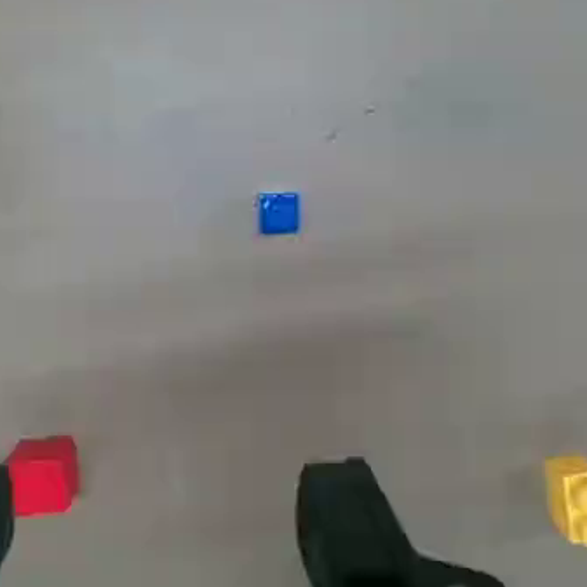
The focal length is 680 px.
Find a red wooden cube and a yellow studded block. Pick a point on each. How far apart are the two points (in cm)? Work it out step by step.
Red wooden cube: at (44, 474), depth ≈ 54.5 cm
Yellow studded block: at (580, 502), depth ≈ 55.4 cm
Difference in the image plane ≈ 44.3 cm
Depth difference = 55.4 - 54.5 = 0.9 cm
Distance = sqrt(difference in the image plane^2 + depth difference^2) = sqrt(44.3^2 + 0.9^2) = 44.3 cm
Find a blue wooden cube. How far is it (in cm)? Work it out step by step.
Position in the image: (279, 213)
Opposite edges: (256, 214), (300, 214)
Apparent span = 300 - 256 = 44 px
True span ≈ 3.5 cm
Depth = focal length * true span / apparent span = 680 * 3.5 / 44 = 54.1 cm
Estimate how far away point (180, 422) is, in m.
0.597
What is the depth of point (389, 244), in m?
0.570
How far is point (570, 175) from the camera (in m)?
0.558
